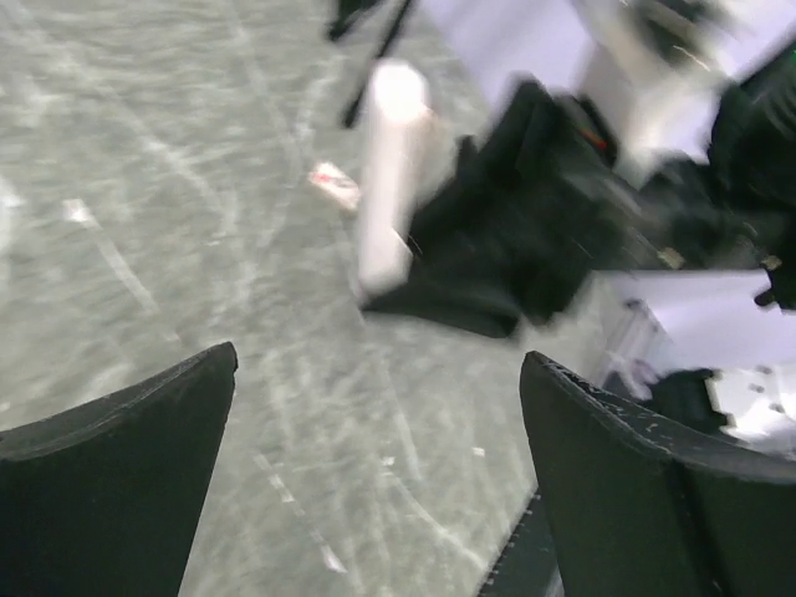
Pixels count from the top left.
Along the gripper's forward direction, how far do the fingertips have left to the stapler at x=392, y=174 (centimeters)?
7 centimetres more.
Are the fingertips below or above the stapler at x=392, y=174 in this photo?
The fingertips appear below the stapler at x=392, y=174 in the photo.
